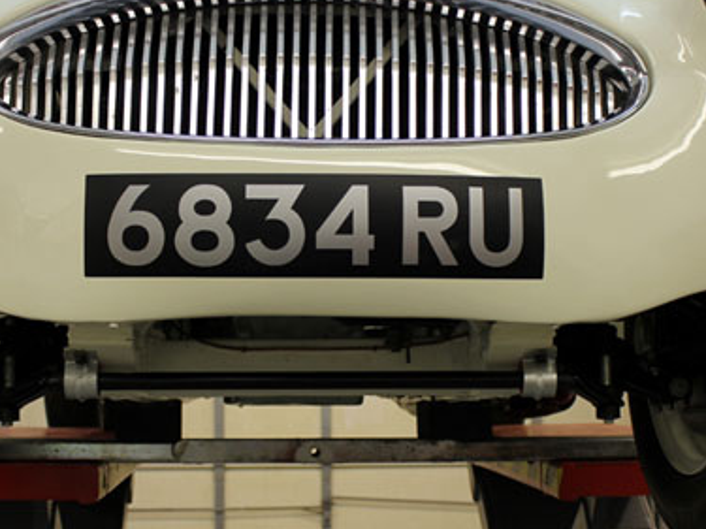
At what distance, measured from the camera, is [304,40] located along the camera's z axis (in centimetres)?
122

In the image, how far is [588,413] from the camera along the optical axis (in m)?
7.32

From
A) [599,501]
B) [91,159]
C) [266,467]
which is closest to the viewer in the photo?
[91,159]

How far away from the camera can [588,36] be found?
122cm

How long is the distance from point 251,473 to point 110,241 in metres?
6.46

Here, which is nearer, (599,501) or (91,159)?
(91,159)

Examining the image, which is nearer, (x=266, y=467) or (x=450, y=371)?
(x=450, y=371)

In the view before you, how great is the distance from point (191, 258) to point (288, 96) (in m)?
0.23

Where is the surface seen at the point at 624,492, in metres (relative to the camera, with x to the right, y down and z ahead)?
(0.57, 0.48, 2.17)

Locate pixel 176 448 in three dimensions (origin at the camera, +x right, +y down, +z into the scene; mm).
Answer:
(-297, 310, 1701)

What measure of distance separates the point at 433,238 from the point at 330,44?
28 centimetres

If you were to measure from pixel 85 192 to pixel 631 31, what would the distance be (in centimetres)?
66

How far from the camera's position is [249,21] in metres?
1.24

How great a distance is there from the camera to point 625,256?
1.14 m

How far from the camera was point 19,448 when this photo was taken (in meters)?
1.78

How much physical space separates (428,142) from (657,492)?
2.47 ft

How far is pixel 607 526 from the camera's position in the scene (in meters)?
2.36

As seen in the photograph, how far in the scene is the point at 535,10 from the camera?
1228 mm

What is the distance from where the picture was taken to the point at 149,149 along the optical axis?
1.11 meters

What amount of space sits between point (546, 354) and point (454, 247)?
13.3 inches

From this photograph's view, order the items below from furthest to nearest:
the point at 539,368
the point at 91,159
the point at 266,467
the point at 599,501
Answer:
the point at 266,467 → the point at 599,501 → the point at 539,368 → the point at 91,159

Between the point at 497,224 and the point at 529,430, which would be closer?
the point at 497,224

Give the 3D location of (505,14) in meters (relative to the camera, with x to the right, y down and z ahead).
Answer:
(0.18, -0.30, 1.24)
